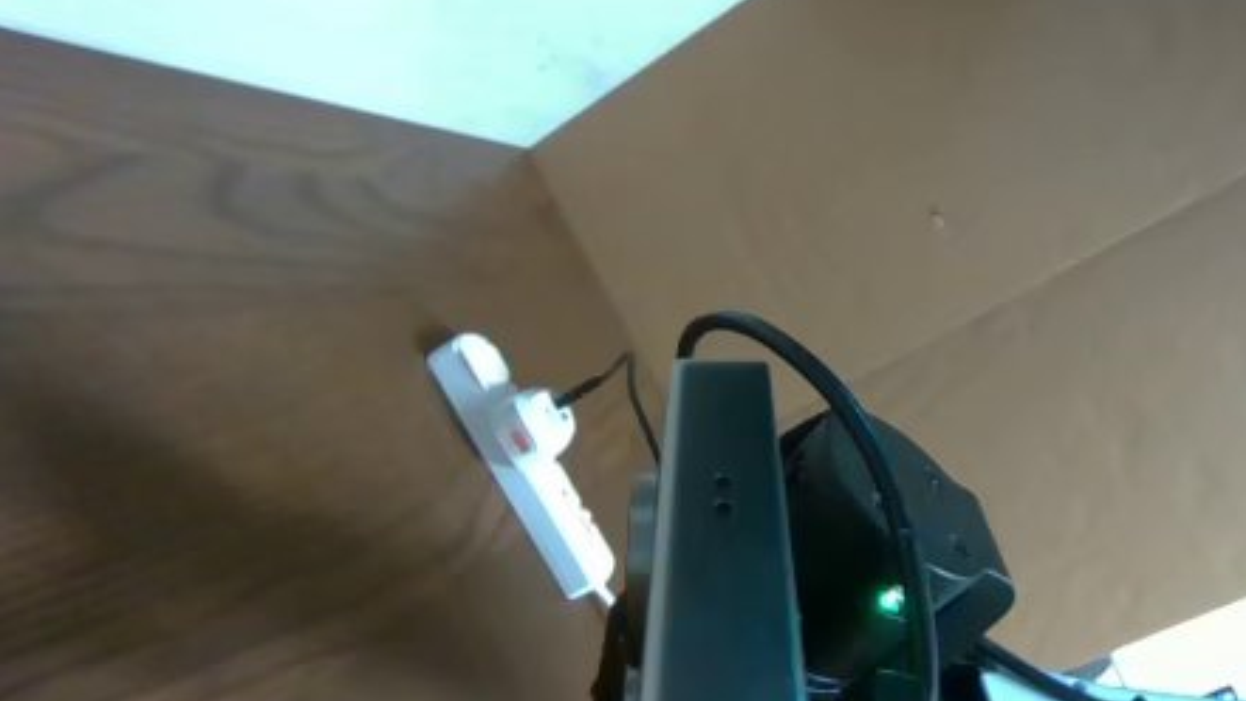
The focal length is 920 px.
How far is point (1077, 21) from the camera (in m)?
0.88
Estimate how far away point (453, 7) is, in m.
0.67
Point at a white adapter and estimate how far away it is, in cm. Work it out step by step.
Pixel: (521, 425)
Edges: (465, 334), (611, 573)
Size in the image = √((611 - 465)² + (573 - 334)²) = 280 px
True size ≈ 20.5 cm
Depth = focal length · true size / size in the image = 920 · 20.5 / 280 = 67.4 cm
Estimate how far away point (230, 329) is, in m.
0.49
